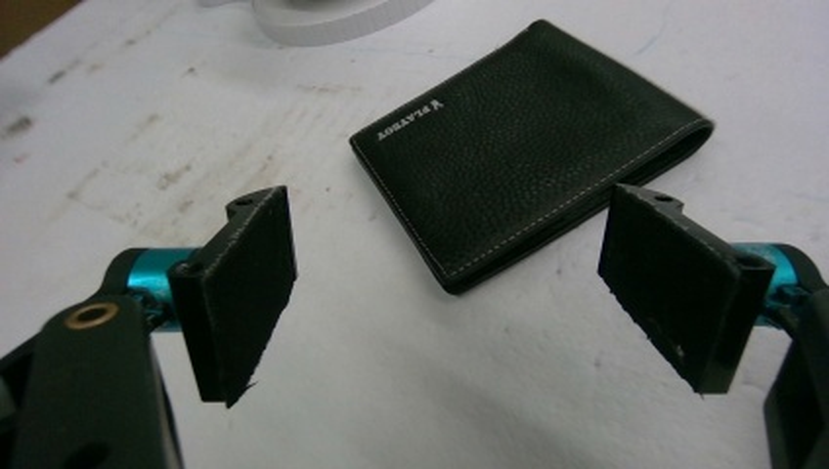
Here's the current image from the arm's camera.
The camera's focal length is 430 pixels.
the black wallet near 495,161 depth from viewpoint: 16 centimetres
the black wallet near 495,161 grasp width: 11 centimetres
